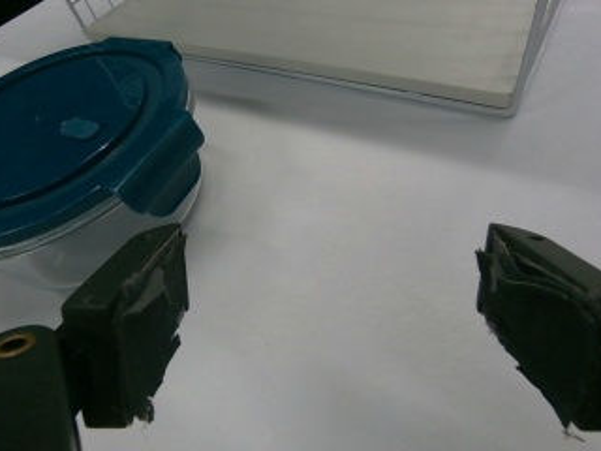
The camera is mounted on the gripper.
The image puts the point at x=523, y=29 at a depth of 263 millimeters.
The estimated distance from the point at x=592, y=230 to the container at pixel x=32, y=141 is 260 millimeters.
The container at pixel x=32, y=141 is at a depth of 185 millimeters.
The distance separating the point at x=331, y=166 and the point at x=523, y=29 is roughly 157 millimeters.
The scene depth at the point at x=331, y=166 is 241 millimeters.
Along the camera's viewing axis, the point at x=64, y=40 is 422 millimeters out.
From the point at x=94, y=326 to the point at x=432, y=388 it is 136 millimeters.
